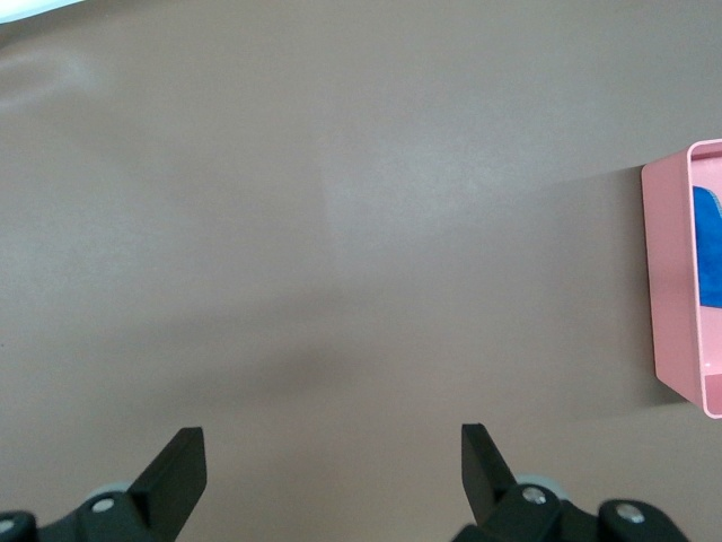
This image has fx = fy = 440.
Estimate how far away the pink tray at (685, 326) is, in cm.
54.1
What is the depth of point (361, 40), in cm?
57.8
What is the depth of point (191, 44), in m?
0.59
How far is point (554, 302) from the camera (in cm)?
60.0
